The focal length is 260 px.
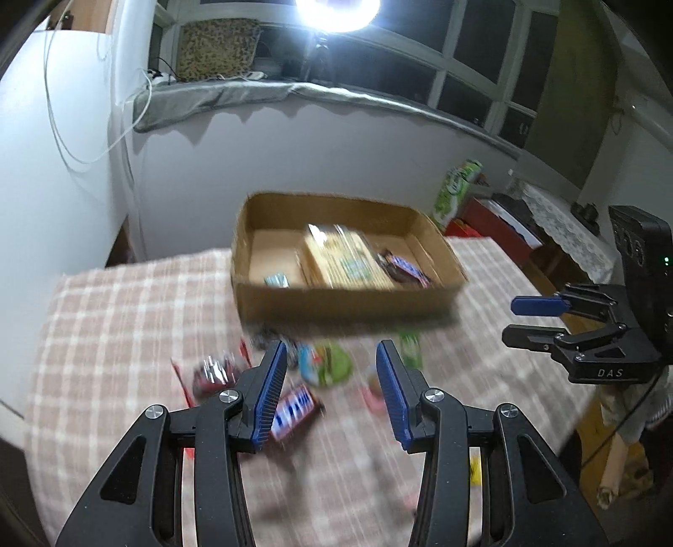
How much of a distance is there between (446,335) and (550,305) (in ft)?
0.47

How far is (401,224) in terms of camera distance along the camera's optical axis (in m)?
0.39

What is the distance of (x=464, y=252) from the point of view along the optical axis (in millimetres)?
437

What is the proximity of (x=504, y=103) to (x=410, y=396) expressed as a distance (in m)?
2.44

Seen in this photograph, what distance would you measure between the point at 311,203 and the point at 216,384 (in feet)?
0.86

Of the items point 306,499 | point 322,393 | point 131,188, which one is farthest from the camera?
point 131,188

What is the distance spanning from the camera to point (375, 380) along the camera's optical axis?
225 mm

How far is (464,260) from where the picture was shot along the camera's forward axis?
0.42m

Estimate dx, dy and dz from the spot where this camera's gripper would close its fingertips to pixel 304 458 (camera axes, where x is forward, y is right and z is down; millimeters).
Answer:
(40, -22, 108)

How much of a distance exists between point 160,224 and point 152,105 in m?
0.35

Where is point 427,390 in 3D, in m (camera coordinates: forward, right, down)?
(0.078, 0.033, 0.037)

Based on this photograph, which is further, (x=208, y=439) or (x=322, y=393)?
(x=322, y=393)

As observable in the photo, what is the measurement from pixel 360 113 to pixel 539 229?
1.03 m

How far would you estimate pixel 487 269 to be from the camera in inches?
16.33

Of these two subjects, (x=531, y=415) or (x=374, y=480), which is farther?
(x=531, y=415)

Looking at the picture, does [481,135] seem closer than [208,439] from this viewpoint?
No

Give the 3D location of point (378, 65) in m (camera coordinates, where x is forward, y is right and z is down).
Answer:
(1.090, 0.268, -1.234)

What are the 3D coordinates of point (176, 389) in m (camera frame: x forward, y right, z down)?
(0.187, -0.139, 0.098)

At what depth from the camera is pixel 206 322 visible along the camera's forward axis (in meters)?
0.24

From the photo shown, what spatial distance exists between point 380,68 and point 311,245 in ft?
4.81

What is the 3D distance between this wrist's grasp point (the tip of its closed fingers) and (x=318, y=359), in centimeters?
9.8

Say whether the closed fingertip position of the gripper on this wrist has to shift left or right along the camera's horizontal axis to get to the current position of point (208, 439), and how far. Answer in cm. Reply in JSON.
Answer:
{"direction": "left", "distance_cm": 3.4}

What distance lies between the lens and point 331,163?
711 mm

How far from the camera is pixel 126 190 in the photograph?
0.51 meters

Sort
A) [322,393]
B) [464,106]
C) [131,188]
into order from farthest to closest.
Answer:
[464,106]
[131,188]
[322,393]

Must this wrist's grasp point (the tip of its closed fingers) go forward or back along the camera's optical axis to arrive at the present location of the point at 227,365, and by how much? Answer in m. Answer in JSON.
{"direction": "forward", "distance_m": 0.059}

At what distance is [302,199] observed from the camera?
343mm
